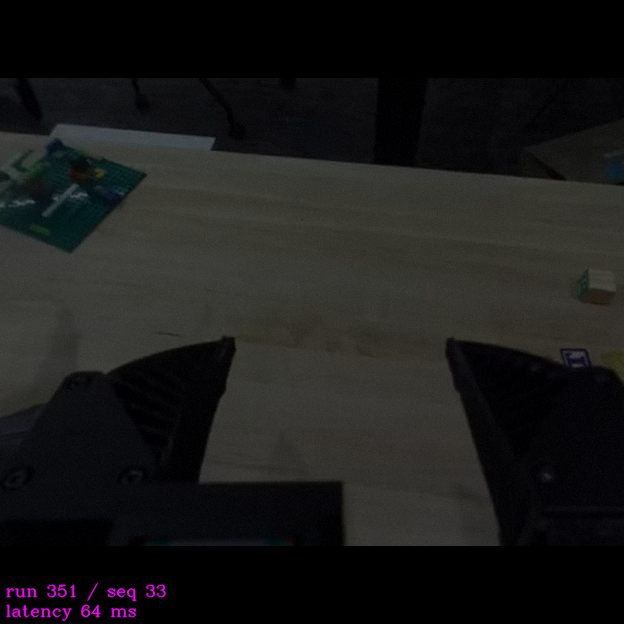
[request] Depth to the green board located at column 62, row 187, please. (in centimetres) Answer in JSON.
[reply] {"answer_cm": 67.9}
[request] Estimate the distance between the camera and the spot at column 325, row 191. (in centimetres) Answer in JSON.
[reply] {"answer_cm": 66.8}
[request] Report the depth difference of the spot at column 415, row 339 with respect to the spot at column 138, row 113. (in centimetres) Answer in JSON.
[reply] {"answer_cm": -178.3}
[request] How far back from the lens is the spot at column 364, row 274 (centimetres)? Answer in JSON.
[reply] {"answer_cm": 58.7}
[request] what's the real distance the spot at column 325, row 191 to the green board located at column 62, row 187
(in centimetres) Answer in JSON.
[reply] {"answer_cm": 36.8}
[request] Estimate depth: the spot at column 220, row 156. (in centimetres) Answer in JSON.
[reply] {"answer_cm": 71.6}
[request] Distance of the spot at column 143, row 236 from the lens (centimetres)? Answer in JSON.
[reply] {"answer_cm": 63.6}
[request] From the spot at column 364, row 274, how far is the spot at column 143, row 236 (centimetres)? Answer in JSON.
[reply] {"answer_cm": 29.5}
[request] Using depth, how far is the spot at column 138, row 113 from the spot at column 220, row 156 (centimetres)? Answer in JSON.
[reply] {"answer_cm": 188.9}
